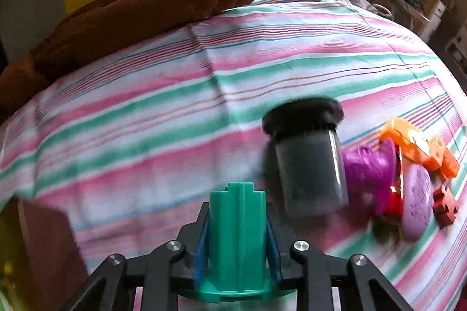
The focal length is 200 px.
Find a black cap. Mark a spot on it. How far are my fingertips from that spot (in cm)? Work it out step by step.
Where the fingertips would meet: pixel (236, 206), depth ≈ 13.1 cm
Black cap: pixel (310, 114), depth ≈ 10.7 cm
Forward = object depth − fingertip depth = 10.7 − 13.1 = -2.4 cm
Right of the fingertips ≈ 4.2 cm
Down from the fingertips ≈ -5.8 cm
Distance = √(forward² + right² + down²) = √((-2.4)² + 4.2² + (-5.8)²) = 7.6 cm
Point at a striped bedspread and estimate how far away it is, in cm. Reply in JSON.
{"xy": [130, 140], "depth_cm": 14.9}
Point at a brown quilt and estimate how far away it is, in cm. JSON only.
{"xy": [152, 3], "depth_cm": 16.7}
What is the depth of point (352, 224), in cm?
12.8
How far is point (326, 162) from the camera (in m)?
0.104
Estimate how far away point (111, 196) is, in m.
0.129
